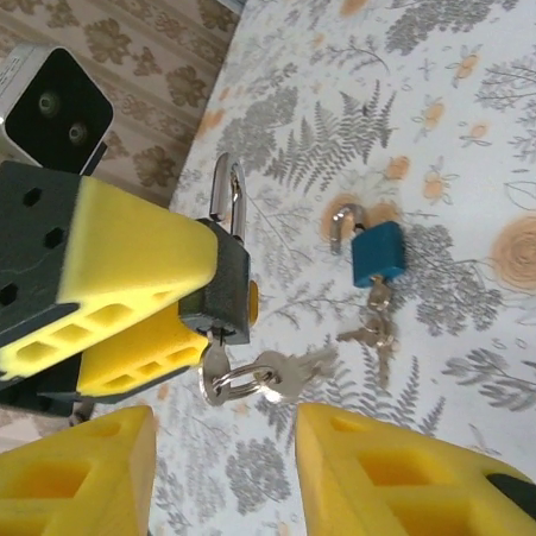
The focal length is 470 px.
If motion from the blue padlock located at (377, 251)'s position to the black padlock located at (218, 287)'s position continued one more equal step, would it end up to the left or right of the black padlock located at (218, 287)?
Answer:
left
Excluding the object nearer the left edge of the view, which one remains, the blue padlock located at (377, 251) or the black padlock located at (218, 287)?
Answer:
the blue padlock
